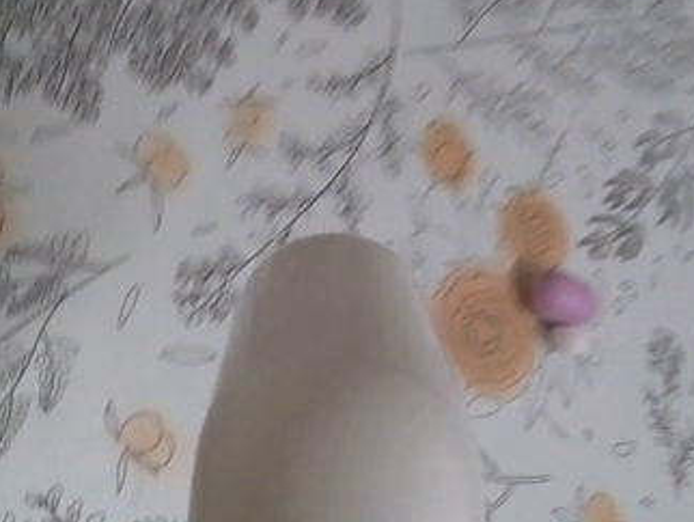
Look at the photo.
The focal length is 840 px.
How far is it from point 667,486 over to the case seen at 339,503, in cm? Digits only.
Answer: 24.7
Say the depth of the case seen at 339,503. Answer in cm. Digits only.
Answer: 5.2
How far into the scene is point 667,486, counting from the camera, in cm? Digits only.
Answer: 26.9
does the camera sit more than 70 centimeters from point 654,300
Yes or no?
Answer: No.
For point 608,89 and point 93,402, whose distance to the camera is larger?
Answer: point 608,89
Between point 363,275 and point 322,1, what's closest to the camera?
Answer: point 363,275
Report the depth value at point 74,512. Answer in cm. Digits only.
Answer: 17.7
